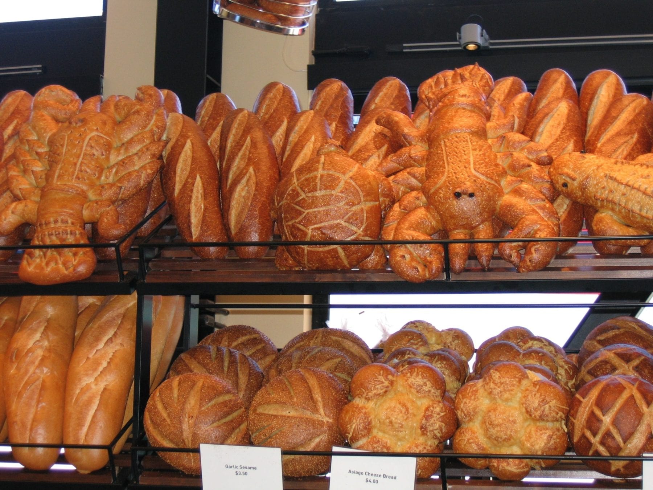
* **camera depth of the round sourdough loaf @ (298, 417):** 150.4 cm
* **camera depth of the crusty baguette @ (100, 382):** 163.9 cm
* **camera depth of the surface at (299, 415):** 150.7 cm
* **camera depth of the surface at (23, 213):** 167.9 cm
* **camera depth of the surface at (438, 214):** 150.4 cm
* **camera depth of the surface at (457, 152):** 150.0 cm
